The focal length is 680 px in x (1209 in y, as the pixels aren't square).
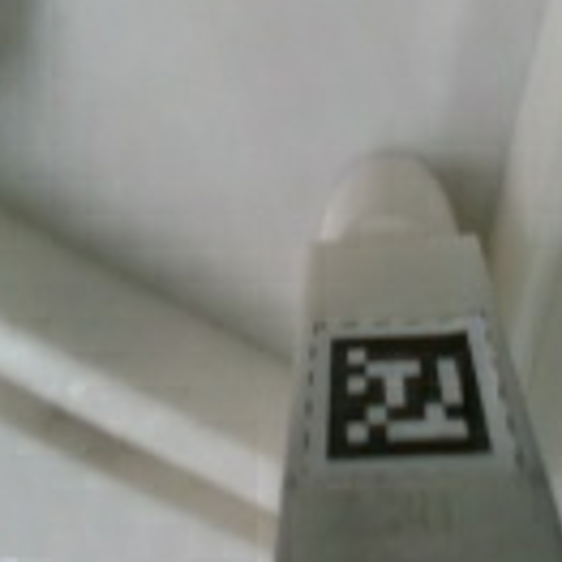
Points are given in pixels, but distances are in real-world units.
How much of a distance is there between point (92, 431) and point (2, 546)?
25mm

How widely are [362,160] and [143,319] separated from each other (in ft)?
0.165

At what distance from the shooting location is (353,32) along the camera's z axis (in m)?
0.139

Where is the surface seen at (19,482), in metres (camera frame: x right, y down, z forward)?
(-0.051, 0.022, 0.141)

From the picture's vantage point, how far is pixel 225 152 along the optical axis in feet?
0.486

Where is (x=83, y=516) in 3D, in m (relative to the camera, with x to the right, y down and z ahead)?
(-0.039, 0.026, 0.140)

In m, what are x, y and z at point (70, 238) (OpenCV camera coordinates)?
(-0.046, -0.005, 0.156)

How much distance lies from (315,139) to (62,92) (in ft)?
0.175

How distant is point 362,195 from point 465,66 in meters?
0.026

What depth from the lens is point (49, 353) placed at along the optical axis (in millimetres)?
135

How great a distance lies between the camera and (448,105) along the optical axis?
0.139 metres

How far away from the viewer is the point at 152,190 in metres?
0.152

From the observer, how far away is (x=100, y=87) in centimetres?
14.9

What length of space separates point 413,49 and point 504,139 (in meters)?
0.022

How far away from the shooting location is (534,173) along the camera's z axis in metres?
0.122

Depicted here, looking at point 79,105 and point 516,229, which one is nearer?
point 516,229

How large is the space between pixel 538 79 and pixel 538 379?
3.5 cm

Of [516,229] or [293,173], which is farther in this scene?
[293,173]

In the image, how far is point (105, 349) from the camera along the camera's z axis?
13.9cm

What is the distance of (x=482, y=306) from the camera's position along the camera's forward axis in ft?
0.301
